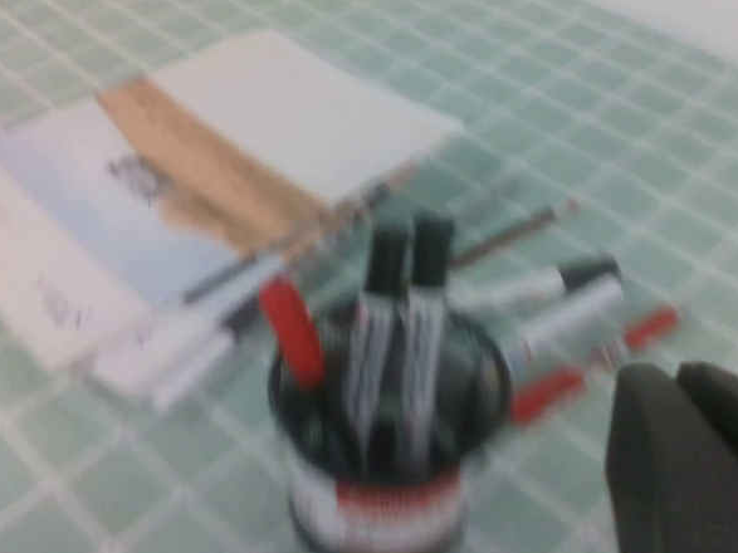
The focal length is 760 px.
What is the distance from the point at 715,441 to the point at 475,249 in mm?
394

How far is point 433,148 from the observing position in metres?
0.546

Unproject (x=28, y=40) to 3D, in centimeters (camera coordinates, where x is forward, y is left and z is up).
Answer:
(63.3, 28.1, 19.5)

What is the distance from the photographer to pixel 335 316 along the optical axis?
319 millimetres

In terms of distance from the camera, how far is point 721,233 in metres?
0.499

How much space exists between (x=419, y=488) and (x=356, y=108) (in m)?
0.348

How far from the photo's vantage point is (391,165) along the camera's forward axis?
1.720ft

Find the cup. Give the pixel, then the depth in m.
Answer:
(384, 497), 0.289 m

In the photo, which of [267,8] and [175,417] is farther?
[267,8]

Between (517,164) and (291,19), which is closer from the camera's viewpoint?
(517,164)

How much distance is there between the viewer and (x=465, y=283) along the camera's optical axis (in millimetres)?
460

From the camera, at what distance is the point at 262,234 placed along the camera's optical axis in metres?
0.466

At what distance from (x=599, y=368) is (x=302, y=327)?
0.651 ft

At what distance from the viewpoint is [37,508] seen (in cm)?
35.6

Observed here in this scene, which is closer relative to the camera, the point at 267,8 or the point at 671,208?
the point at 671,208

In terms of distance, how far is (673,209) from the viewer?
1.689 ft

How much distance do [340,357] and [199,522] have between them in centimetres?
11.3

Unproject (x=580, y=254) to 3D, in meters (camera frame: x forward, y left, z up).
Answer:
(0.482, -0.134, 0.014)
